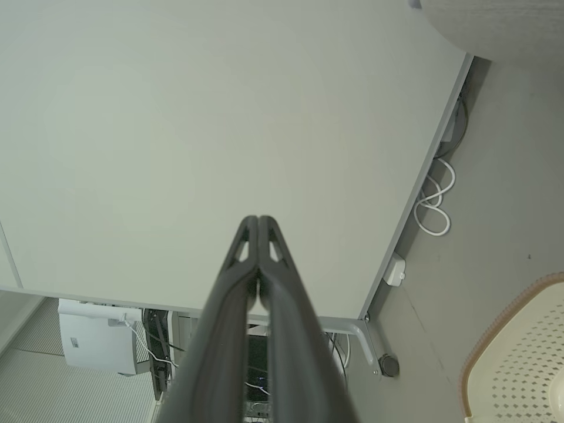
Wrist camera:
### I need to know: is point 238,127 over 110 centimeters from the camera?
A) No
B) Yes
A) No

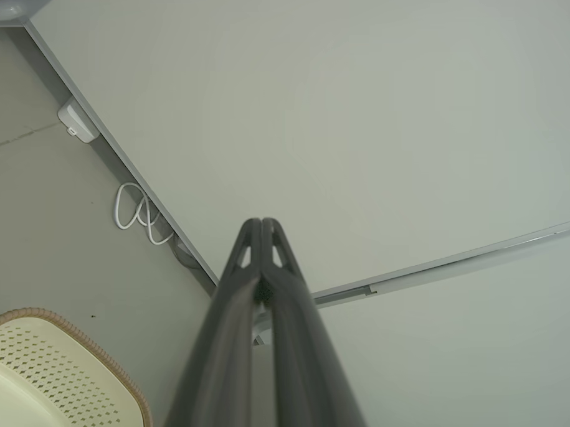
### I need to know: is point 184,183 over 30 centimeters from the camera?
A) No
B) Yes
B) Yes

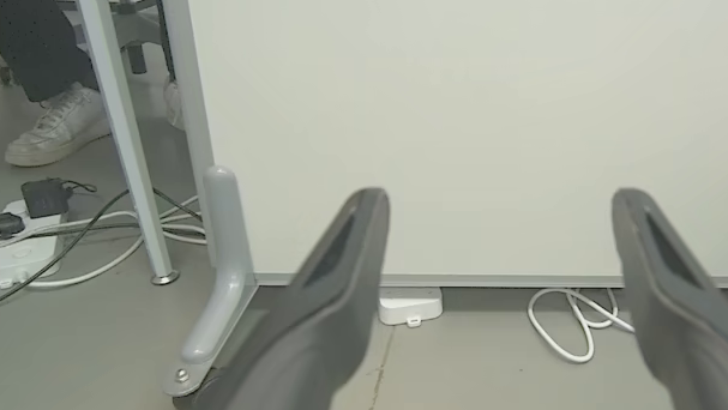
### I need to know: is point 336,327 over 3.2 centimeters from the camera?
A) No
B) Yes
B) Yes

